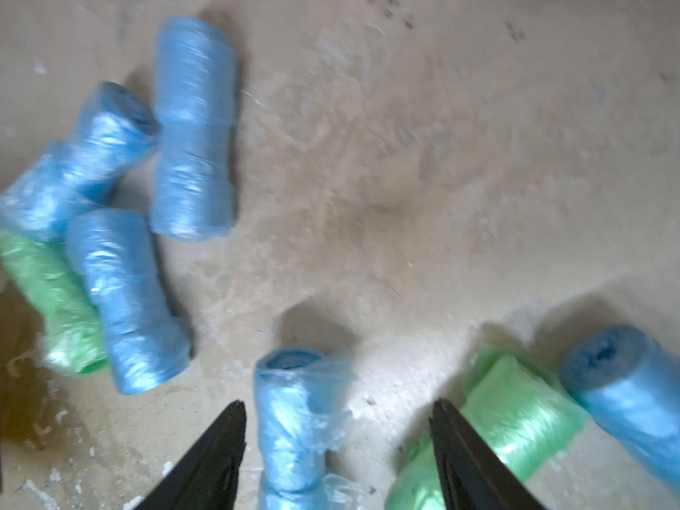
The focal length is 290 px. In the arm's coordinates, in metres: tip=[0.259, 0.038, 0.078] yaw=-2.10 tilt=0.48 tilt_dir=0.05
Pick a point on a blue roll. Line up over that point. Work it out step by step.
Blue roll: pixel (290, 420)
Where the gripper would land: (373, 341)
Offset right in the image: about -0.034 m
Offset up in the image: about -0.028 m
Image right, in the arm's axes = (cos(yaw), sin(yaw)) = (cos(-2.10), sin(-2.10)) = (-0.505, -0.863)
Image up, in the arm's axes = (-sin(yaw), cos(yaw)) = (0.863, -0.505)
Move = offset right * image right + offset up * image up = -0.034 * (-0.505, -0.863) + (-0.028) * (0.863, -0.505) = (-0.007, 0.043) m
Target = tip + move = (0.259, 0.038) + (-0.007, 0.043) = (0.252, 0.081) m
Distance to move = sqrt((-0.007)^2 + 0.043^2) = 0.044 m
Lined up before the move (within 0.02 m)? 0.044 >= 0.02, so no
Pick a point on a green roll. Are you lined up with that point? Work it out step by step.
Green roll: pixel (505, 420)
Where the gripper would land: (373, 341)
Offset right in the image: about 0.060 m
Offset up in the image: about -0.016 m
Image right, in the arm's axes = (cos(yaw), sin(yaw)) = (cos(-2.10), sin(-2.10)) = (-0.505, -0.863)
Image up, in the arm's axes = (-sin(yaw), cos(yaw)) = (0.863, -0.505)
Move = offset right * image right + offset up * image up = 0.060 * (-0.505, -0.863) + (-0.016) * (0.863, -0.505) = (-0.044, -0.044) m
Target = tip + move = (0.259, 0.038) + (-0.044, -0.044) = (0.215, -0.006) m
Distance to move = sqrt((-0.044)^2 + (-0.044)^2) = 0.062 m
Lined up (within 0.02 m)? 0.062 >= 0.02, so no
